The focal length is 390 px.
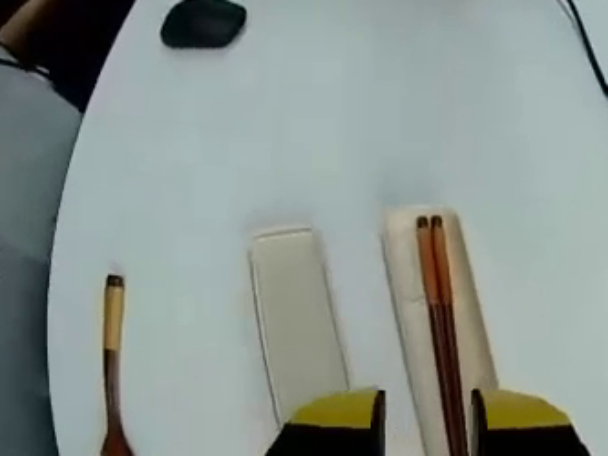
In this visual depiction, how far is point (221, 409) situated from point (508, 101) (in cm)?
35.2

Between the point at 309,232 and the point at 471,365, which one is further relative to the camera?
the point at 309,232

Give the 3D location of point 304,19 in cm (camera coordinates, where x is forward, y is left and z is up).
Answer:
(37.3, 1.3, 22.1)

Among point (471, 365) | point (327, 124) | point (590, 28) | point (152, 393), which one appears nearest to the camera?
point (471, 365)

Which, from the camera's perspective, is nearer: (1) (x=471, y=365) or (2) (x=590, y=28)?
(1) (x=471, y=365)

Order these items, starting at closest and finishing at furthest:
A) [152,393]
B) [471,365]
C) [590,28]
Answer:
[471,365]
[152,393]
[590,28]

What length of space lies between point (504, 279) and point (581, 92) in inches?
9.44

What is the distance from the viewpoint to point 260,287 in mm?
267

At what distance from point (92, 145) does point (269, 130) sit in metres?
0.187

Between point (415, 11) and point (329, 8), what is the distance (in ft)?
0.314

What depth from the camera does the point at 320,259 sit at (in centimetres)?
27.0

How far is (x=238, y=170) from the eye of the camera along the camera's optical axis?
1.004 feet

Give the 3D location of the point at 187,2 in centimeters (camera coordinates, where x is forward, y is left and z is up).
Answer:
(35.6, 14.4, 23.4)

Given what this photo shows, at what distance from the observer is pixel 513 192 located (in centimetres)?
27.3

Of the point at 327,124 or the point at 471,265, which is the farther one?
the point at 327,124

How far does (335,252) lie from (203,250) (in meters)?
0.099

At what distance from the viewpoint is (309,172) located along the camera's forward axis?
11.74 inches

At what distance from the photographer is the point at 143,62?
1.226ft

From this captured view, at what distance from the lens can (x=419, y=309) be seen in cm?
24.4

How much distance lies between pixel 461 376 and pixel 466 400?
0.017 meters

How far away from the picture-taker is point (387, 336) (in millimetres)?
245

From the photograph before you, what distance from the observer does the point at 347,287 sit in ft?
0.854

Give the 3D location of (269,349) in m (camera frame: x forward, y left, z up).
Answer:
(0.251, 0.026, -0.080)
